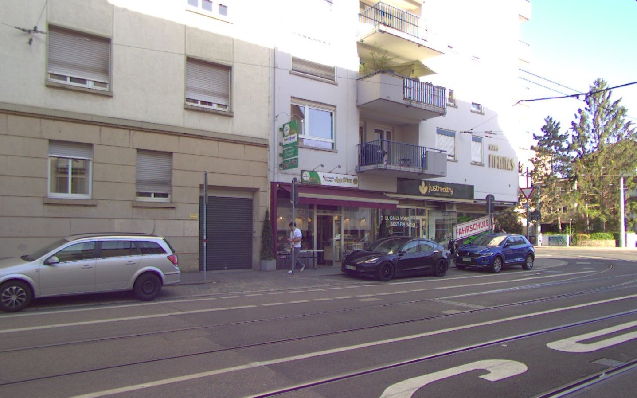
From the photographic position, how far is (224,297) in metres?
9.94

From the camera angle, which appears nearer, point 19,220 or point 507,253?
point 19,220

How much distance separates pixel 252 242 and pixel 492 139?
16.5m

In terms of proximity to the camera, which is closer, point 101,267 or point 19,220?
point 101,267

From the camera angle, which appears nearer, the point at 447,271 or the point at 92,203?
the point at 92,203

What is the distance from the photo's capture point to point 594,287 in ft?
38.7

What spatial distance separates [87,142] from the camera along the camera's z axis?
13.0 meters

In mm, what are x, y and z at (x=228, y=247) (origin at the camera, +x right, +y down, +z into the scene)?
(-3338, 1710, 15811)

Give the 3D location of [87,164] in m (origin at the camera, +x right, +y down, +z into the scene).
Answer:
(-7.11, -1.03, 12.99)

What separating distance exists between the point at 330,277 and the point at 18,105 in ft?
33.8

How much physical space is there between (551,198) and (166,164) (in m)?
56.8

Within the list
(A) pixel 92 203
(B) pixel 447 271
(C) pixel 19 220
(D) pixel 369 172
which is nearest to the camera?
(C) pixel 19 220

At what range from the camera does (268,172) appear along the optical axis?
16670 mm

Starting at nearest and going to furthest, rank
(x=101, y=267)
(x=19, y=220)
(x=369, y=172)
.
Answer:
1. (x=101, y=267)
2. (x=19, y=220)
3. (x=369, y=172)

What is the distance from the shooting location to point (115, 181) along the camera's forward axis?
43.3 ft

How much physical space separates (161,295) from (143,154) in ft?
18.3

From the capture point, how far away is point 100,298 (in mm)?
9454

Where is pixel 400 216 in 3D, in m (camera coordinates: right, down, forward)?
(4.04, 0.84, 22.10)

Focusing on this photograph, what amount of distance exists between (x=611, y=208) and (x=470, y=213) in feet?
138

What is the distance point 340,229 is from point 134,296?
425 inches

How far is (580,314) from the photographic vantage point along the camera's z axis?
26.9ft

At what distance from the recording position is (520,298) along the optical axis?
32.8ft

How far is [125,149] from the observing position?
13.5m
